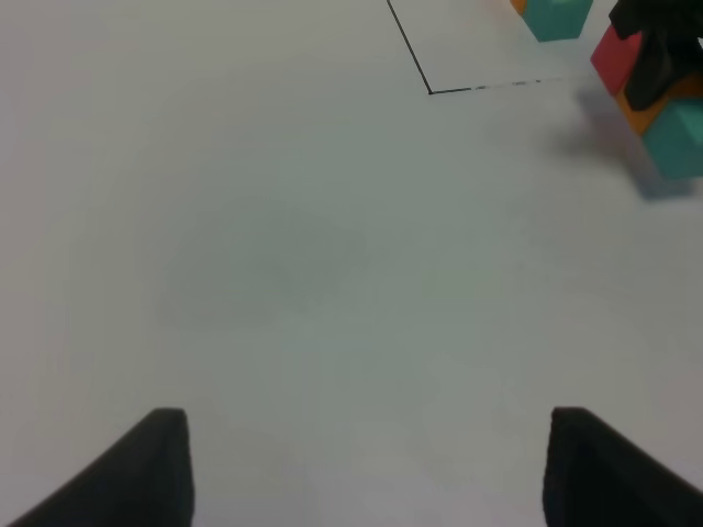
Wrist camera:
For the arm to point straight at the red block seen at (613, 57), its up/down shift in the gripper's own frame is 2.6cm up.
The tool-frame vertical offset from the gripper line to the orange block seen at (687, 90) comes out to 1.2cm up.
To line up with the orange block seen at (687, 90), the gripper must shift right.
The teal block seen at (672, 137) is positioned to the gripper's right.
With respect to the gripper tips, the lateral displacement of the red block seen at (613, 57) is 17.8cm to the right.
